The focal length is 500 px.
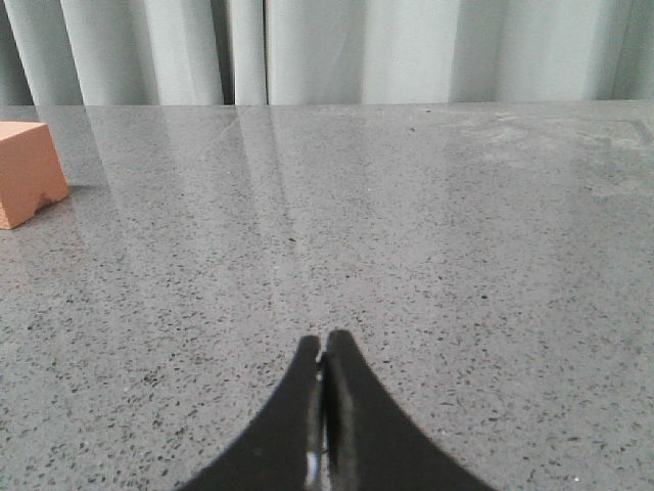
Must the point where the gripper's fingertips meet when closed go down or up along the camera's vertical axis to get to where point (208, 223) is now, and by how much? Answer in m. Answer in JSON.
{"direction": "up", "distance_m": 0.039}

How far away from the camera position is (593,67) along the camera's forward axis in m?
0.59

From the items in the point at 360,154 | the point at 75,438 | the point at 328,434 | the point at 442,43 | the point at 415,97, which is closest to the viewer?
the point at 328,434

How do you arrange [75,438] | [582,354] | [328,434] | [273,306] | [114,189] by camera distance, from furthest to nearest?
[114,189], [273,306], [582,354], [75,438], [328,434]

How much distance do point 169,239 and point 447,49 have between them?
421mm

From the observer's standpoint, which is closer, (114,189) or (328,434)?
(328,434)

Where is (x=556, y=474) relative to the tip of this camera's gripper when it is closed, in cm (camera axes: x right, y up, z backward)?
(7.7, -5.1, -5.8)

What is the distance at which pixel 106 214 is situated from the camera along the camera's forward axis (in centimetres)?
37.6

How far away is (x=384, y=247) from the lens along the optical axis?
316 mm

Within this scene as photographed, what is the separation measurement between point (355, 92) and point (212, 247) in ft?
1.30

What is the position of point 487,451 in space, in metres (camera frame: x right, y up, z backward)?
(0.059, -0.079, -0.183)

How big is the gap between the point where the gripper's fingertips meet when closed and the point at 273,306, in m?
0.15

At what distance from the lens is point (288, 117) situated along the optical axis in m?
0.60

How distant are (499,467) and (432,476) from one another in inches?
5.30

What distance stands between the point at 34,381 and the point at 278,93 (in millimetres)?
490

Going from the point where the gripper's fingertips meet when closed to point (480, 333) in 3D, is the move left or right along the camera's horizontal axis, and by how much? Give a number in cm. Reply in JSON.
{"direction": "right", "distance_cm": 7.2}

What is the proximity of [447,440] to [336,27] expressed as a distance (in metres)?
0.54

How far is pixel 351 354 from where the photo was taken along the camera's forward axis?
10.0 centimetres

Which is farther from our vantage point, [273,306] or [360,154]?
[360,154]

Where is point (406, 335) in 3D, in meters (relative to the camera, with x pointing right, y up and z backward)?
(0.040, -0.049, -0.241)

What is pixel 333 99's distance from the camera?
659 mm

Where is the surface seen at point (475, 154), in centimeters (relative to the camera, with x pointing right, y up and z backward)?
(13.9, 7.2, -46.0)

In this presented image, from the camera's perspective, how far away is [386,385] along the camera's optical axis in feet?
0.70

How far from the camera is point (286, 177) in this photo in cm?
43.0

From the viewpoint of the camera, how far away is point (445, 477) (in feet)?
0.20

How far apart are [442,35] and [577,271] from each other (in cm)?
39.7
